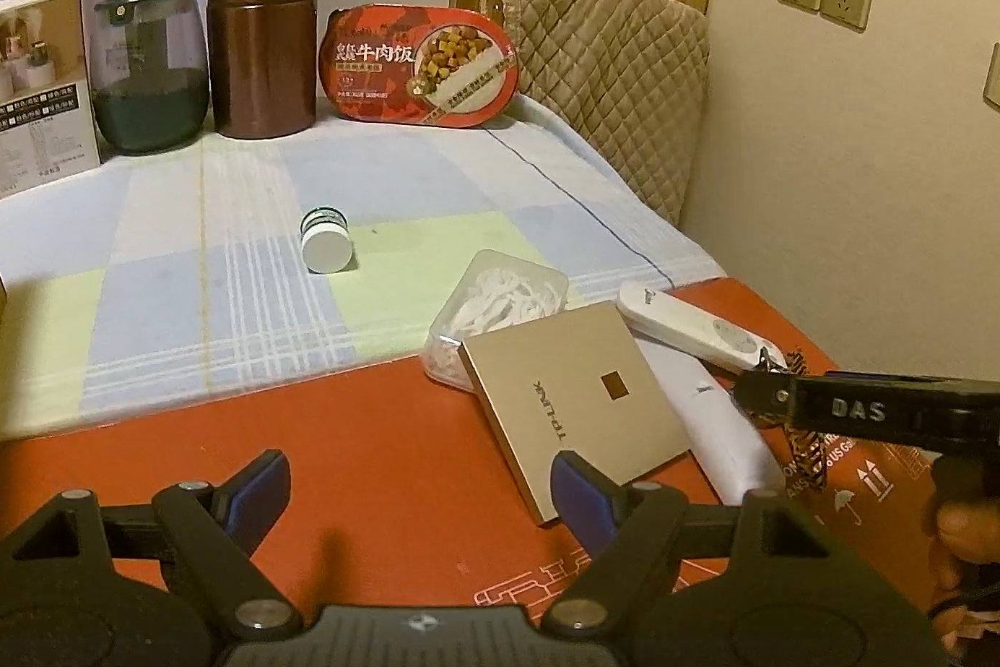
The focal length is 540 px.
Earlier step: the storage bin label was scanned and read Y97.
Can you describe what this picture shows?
A black gripper with two jaws faces a cluttered surface holding boxes, containers and white handheld items, while a hand holds another black tool at the right.
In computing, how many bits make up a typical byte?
Eight bits
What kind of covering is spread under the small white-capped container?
A checked cloth
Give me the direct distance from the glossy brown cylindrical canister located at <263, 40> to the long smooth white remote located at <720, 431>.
Around 0.493 metres.
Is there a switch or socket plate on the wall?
Yes, there is
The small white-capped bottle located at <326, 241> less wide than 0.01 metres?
No
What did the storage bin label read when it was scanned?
The storage bin label read Y97.
